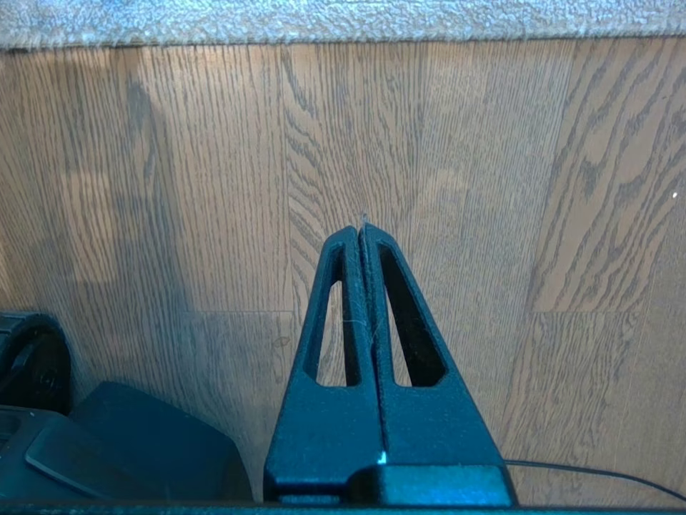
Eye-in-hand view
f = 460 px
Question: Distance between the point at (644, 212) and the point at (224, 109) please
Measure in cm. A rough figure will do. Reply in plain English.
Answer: The estimated distance from the point at (224, 109) to the point at (644, 212) is 41 cm.

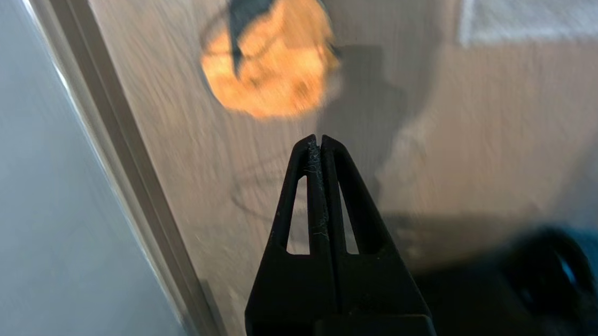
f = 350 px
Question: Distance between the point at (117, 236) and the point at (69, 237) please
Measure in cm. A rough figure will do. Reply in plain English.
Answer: The estimated distance from the point at (69, 237) to the point at (117, 236) is 8 cm.

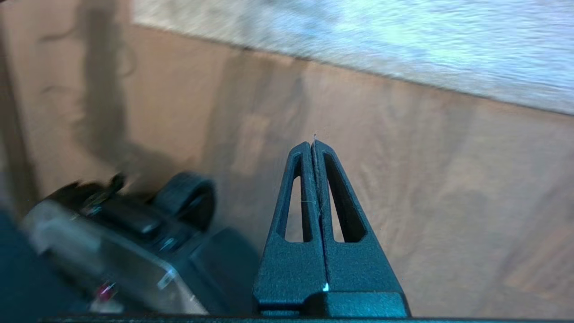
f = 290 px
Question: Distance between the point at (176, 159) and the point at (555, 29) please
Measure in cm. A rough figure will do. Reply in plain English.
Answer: The estimated distance from the point at (555, 29) to the point at (176, 159) is 64 cm.

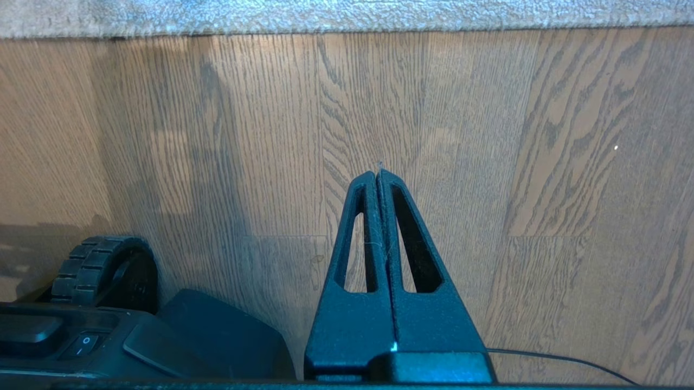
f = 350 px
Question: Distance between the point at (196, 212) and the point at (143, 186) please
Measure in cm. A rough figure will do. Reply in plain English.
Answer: The estimated distance from the point at (143, 186) to the point at (196, 212) is 8 cm.

